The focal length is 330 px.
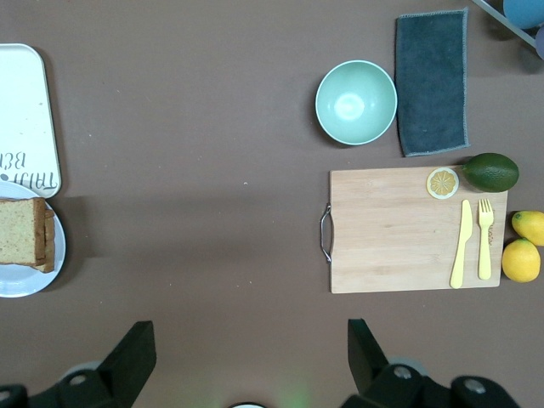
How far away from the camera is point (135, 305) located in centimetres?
64.8

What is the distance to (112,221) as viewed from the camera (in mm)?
616

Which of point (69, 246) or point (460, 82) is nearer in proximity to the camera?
point (460, 82)

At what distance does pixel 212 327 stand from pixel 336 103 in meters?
0.489

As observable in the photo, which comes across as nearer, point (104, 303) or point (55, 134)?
point (55, 134)

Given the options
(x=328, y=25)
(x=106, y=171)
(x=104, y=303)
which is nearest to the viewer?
(x=328, y=25)

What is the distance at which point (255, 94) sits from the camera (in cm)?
57.8

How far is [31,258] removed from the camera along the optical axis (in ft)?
1.772

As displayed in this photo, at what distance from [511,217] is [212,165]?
1.884ft

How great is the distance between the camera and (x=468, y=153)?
0.600 metres

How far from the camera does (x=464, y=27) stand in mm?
556

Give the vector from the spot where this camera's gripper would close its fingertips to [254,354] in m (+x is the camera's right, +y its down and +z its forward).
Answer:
(-0.029, 0.245, 0.505)

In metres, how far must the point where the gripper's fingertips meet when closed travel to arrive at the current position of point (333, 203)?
0.461

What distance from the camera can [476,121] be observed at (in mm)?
589

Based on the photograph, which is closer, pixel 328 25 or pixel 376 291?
pixel 328 25

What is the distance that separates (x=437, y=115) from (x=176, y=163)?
0.477m

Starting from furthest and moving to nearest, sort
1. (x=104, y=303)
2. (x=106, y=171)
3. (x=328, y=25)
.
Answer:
(x=104, y=303) → (x=106, y=171) → (x=328, y=25)

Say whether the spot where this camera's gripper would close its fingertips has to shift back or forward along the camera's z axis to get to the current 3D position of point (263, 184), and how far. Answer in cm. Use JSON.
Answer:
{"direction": "forward", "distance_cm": 44.2}

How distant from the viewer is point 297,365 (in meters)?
0.673

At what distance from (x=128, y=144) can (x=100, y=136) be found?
0.052m

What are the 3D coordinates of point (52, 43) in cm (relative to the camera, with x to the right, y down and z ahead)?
(-38.1, -27.8, 56.0)

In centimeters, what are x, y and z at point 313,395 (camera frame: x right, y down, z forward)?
(8.3, 40.0, 68.6)

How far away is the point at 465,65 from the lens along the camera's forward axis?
0.568m

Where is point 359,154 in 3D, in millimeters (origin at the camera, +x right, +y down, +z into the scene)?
(157, -93, 599)

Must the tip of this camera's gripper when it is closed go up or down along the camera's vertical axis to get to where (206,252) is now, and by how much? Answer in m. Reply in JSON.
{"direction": "down", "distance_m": 0.029}

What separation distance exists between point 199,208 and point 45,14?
416mm

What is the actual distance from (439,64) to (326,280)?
439 mm
